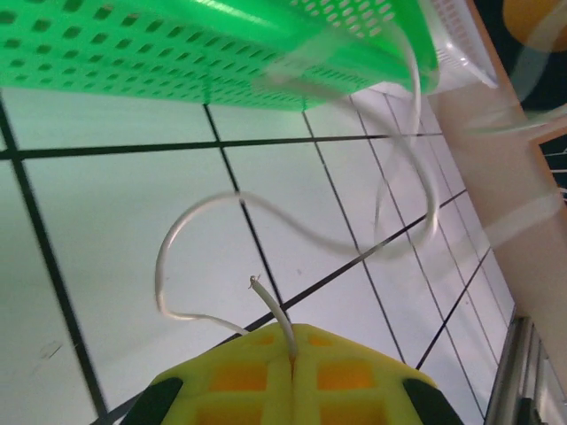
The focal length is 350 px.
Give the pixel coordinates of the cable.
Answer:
(312, 237)

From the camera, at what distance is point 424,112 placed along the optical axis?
54.1 cm

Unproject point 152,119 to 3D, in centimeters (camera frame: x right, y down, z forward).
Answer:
(-6.4, -4.7, 17.4)

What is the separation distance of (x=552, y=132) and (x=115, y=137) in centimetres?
64.0

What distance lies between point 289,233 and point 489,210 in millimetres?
534

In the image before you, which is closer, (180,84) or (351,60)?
(351,60)

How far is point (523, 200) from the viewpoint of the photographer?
581 millimetres

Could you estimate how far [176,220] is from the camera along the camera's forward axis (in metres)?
0.161

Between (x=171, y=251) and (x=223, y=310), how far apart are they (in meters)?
0.038

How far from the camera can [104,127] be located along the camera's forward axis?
0.505 ft

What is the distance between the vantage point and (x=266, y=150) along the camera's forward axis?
0.757 feet

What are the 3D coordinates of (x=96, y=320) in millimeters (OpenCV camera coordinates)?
(-68, 39, 128)

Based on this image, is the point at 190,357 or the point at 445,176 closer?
the point at 190,357

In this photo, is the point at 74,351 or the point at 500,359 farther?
the point at 500,359

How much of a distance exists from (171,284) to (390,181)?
268 mm

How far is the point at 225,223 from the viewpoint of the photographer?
0.612 feet

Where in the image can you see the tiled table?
(106,248)

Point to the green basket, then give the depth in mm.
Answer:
(178, 53), 126 mm

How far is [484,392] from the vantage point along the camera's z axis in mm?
357

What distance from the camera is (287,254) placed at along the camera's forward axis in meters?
0.213
